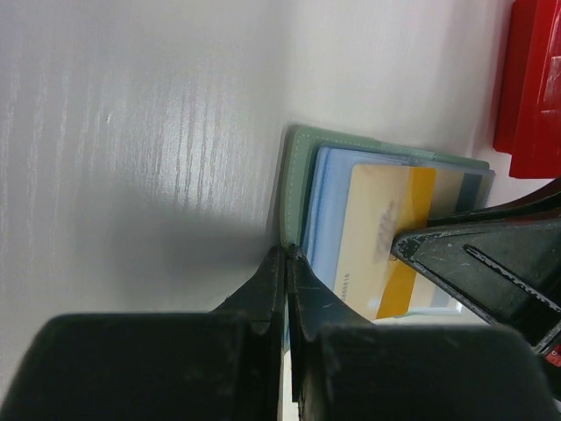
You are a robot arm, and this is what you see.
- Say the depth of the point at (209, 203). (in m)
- It's roughly 0.123 m from the lens.
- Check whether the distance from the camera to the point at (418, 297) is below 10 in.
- Yep
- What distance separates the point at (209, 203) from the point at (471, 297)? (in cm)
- approx 13.7 cm
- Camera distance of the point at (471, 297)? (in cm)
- Close to 17.0 cm.
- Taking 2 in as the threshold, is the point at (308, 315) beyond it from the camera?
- Yep
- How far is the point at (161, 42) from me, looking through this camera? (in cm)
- It's 10.0 cm away.
